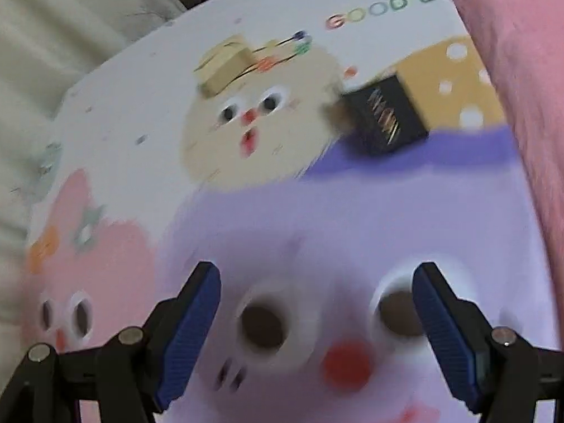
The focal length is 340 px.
Q1. Before I do anything, I need to know how wide the black box located at 385,118 is. Measure in millimetres. Roughly is fine. Digits only.
A1. 48

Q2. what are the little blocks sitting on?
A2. a cloth or mat with cartoon characters

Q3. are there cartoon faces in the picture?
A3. yes, there are

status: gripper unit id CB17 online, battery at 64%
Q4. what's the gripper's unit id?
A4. CB17

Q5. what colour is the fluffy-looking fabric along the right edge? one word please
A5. pink

